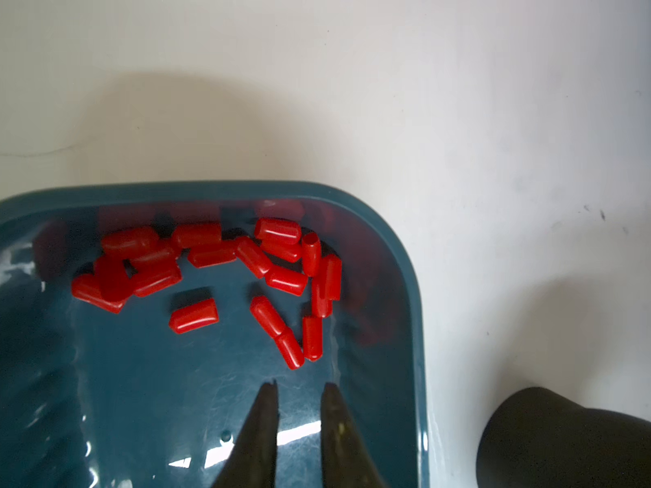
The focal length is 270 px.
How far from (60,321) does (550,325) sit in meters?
0.325

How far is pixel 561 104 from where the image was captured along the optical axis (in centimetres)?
22.9

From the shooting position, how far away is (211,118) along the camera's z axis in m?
0.144

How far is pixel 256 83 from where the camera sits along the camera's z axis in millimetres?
151

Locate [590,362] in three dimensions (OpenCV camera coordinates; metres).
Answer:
(0.221, 0.094, 0.251)

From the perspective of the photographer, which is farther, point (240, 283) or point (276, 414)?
point (240, 283)

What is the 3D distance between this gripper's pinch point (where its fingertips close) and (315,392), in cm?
8.0

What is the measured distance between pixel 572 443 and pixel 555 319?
0.087 m

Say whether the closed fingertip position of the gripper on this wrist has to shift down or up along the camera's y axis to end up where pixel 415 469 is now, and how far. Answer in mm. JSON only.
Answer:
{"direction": "down", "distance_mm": 36}

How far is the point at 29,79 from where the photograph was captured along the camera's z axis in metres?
0.116

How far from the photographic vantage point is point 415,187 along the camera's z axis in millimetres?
188

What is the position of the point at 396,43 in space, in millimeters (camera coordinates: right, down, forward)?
(44, -121, 180)

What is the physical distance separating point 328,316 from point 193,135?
122 millimetres

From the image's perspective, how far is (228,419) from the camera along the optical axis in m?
0.150

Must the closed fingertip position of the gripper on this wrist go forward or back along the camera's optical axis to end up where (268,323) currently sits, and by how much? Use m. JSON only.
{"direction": "forward", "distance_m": 0.053}

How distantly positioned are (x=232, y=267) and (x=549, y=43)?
0.280 meters

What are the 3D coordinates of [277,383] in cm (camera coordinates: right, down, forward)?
(-2.9, 7.7, 15.9)

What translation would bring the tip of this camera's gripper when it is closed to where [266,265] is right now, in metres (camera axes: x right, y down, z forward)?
(-0.023, -0.039, 0.049)

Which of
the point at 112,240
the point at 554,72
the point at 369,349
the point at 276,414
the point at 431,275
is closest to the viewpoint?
the point at 276,414

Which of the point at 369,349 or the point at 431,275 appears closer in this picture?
the point at 369,349

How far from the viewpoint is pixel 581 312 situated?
245 mm

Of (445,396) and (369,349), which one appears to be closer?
(369,349)

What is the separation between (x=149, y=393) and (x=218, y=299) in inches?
2.23

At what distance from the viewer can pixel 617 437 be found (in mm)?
172

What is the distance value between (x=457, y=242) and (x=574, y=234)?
0.374ft

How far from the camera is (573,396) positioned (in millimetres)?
246

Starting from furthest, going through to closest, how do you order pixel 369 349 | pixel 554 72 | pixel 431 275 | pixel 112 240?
pixel 554 72 > pixel 431 275 > pixel 369 349 > pixel 112 240
